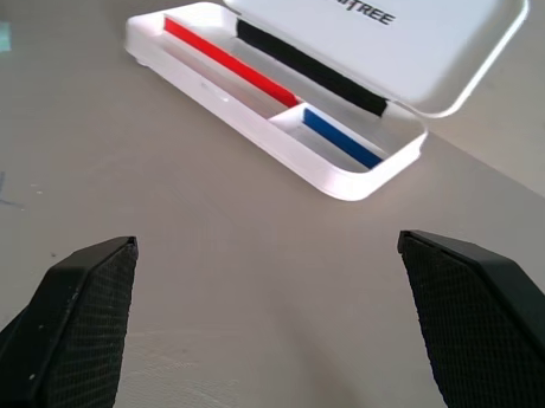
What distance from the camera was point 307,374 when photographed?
0.177 meters

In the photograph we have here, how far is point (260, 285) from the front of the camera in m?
0.202

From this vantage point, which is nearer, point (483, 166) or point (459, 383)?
point (459, 383)

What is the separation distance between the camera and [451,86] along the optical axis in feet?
1.006

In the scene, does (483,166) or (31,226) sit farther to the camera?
(483,166)

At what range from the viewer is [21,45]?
300 mm

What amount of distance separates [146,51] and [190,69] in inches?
1.56

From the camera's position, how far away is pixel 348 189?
0.246 metres

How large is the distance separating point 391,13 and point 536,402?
0.301 metres

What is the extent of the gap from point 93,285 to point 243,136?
8.16 inches

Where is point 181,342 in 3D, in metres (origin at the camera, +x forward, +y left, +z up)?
(0.177, 0.035, -0.053)

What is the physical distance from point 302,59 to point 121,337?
284mm

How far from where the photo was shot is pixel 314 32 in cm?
33.9

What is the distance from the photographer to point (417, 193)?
0.266m

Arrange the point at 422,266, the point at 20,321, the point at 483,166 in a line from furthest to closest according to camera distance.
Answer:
the point at 483,166, the point at 422,266, the point at 20,321

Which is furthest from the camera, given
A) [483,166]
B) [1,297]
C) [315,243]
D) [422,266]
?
[483,166]

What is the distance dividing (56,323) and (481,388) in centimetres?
6.5

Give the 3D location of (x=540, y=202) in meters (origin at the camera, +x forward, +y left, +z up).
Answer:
(0.278, -0.152, 0.001)

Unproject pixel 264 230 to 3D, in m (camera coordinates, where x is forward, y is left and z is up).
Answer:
(0.225, 0.004, -0.012)

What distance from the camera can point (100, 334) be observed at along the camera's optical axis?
7.5 cm

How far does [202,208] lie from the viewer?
0.228m

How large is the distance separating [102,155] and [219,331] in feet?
0.389

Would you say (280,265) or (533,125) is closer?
(280,265)
